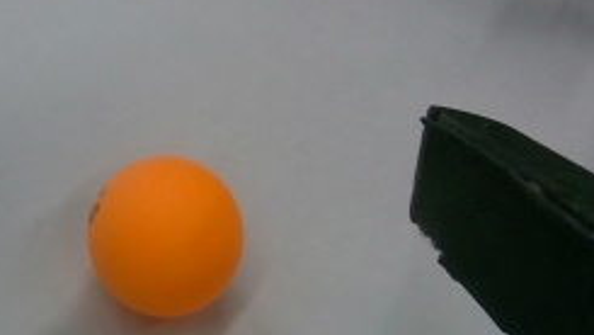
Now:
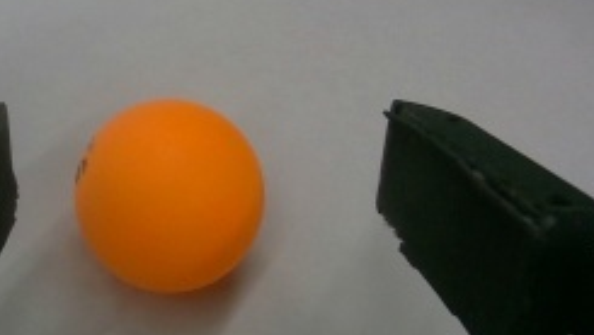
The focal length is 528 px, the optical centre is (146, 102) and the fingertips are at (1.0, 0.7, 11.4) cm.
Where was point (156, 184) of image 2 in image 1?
[156, 221]
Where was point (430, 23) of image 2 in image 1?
[391, 92]
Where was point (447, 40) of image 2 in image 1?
[406, 107]
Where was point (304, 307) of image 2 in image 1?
out of view
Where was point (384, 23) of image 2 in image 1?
[350, 93]
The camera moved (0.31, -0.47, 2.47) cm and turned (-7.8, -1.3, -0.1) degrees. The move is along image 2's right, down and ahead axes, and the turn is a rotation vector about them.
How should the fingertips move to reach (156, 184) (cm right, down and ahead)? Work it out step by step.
Same point in image 1: (156, 221)
Lens distortion: small
Without the rotation = (156, 221) rotated by (7.8, 1.3, 0.1) degrees = (168, 147)
Parallax in y = 147 - 184 = -37 px
Pixels from centre = 147 - 102 = 45 px
Depth = (focal length · move down - pixels from centre · move ahead) / parallax = (528 · (-0.47) - 45 · 2.47) / (-37) = (-248.16 - 111.15) / (-37) = -359.31 / (-37) = 9.7 cm
Right of the camera = (x - centre x) · depth / focal length = (156 - 146) · 9.7 / 528 = 0.2 cm
Down from the camera = (y - centre y) · depth / focal length = (184 - 102) · 9.7 / 528 = 1.5 cm
From the fingertips = (right, down, depth) - fingertips = (0.2, 1.5, 9.7) - (1.0, 0.7, 11.4) = (-0.8, 0.8, -1.7) cm
Would the fingertips close on that exact spot? yes
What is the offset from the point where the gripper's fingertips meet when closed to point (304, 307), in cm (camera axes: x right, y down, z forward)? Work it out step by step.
Same point in image 1: out of view, so can't triangulate
Estimated depth ≈ 12.3 cm
Right of the camera = (x - centre x) · depth / focal length = (304 - 146) · 12.3 / 528 = 3.7 cm
Down from the camera = (y - centre y) · depth / focal length = (307 - 102) · 12.3 / 528 = 4.8 cm
From the fingertips = (right, down, depth) - fingertips = (3.7, 4.8, 12.3) - (1.0, 0.7, 11.4) = (2.7, 4.1, 0.9) cm
Would the fingertips close on that exact spot? no
